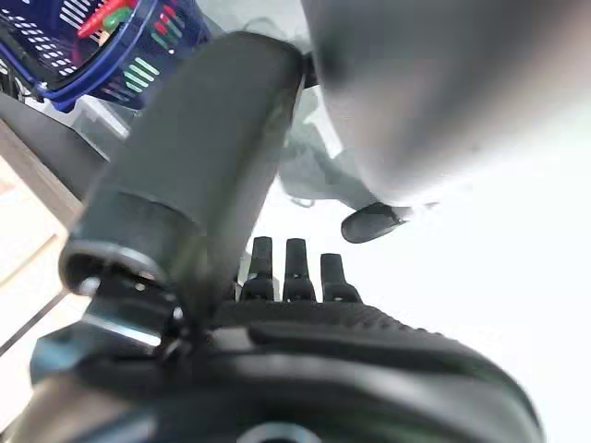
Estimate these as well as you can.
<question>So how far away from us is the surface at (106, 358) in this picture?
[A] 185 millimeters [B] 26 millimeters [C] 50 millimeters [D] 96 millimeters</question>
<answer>[C]</answer>
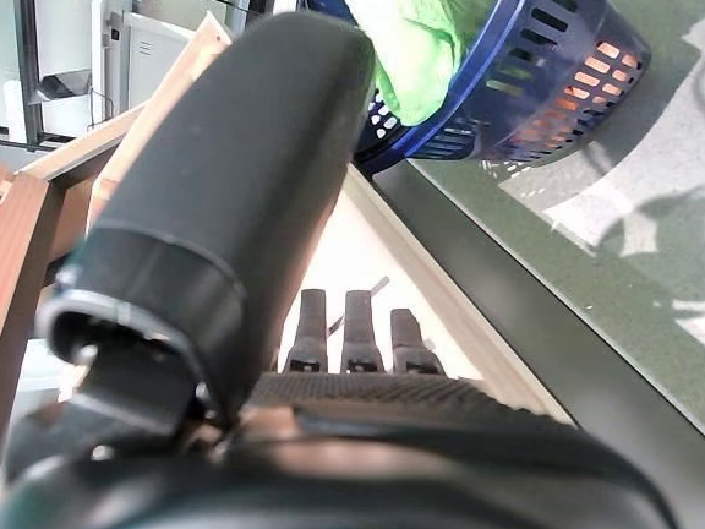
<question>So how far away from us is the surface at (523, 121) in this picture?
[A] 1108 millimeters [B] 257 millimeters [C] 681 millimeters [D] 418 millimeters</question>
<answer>[D]</answer>
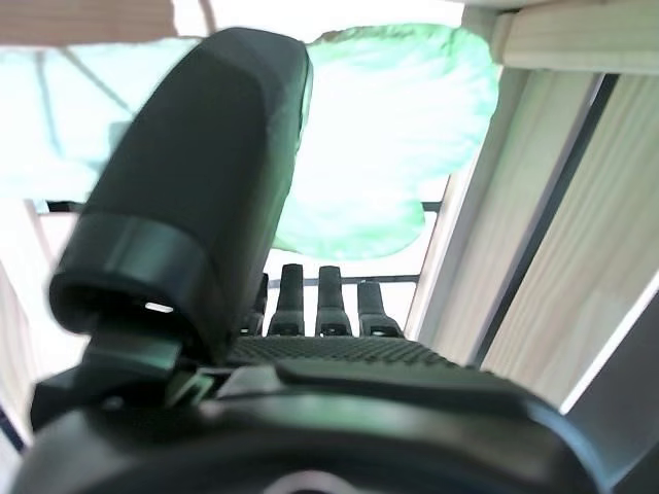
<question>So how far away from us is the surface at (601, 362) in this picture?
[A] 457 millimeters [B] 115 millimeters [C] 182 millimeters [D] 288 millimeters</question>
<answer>[C]</answer>
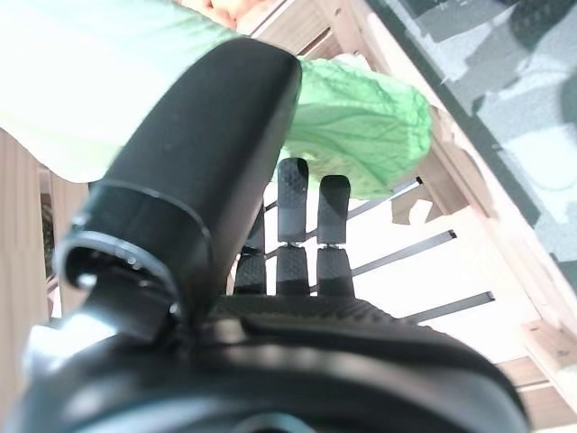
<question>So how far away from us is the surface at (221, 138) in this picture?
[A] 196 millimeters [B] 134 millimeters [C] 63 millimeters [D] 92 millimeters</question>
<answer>[C]</answer>
